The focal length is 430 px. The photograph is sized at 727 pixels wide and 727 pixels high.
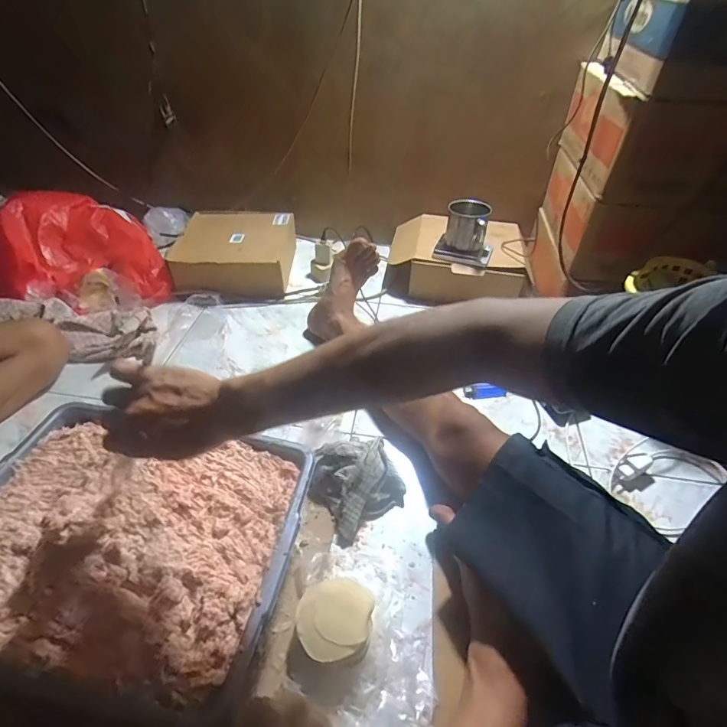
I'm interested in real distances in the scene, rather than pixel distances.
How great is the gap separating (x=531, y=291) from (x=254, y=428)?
0.805 meters

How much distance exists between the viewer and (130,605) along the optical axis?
0.424 m

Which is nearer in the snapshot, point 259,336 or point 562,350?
point 562,350

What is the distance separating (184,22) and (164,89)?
6.21 inches

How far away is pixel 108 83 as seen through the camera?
1.035 meters

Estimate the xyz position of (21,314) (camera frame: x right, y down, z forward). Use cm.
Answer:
(-73.2, -10.6, 92.7)

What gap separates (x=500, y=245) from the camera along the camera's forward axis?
103.7 cm

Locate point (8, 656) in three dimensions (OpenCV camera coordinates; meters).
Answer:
(-0.326, 0.269, 0.397)

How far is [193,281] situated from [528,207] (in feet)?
2.791

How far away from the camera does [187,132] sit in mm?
1104

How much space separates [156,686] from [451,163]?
1132 mm

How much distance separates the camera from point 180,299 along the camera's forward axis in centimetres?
102.3

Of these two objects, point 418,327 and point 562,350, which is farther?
point 418,327

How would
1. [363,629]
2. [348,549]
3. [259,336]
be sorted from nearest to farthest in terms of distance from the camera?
[363,629]
[348,549]
[259,336]

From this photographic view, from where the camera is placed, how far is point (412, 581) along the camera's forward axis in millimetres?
577

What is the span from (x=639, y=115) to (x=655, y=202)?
0.149 meters

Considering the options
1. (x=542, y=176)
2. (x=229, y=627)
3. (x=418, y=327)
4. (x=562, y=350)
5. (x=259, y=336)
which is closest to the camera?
(x=562, y=350)

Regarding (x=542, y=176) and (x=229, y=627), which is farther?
(x=542, y=176)

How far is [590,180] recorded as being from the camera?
779 millimetres

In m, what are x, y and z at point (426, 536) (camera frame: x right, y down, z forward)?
(0.090, 0.248, 0.618)

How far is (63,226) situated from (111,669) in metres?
0.943

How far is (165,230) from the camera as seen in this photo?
1.173 metres

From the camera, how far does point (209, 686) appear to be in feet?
1.294
